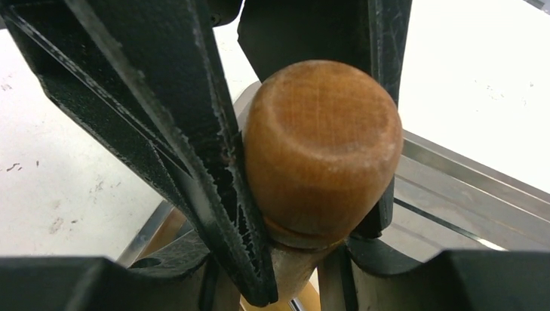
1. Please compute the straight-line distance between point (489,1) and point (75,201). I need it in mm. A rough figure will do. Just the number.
532
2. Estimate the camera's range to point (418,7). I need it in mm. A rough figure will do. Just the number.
406
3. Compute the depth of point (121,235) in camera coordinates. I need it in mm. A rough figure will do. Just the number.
231
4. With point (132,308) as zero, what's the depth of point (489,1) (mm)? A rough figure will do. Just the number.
388
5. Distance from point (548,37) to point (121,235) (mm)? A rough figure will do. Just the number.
530
